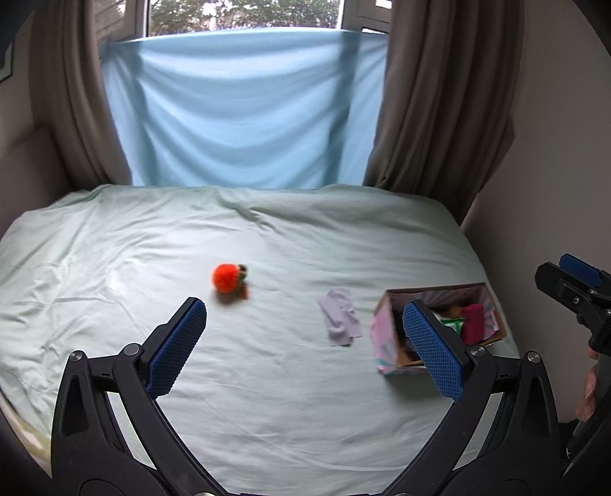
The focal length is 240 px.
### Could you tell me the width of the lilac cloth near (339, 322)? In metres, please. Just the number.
0.077

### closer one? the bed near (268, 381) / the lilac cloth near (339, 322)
bed

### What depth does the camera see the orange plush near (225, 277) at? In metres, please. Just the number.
0.518

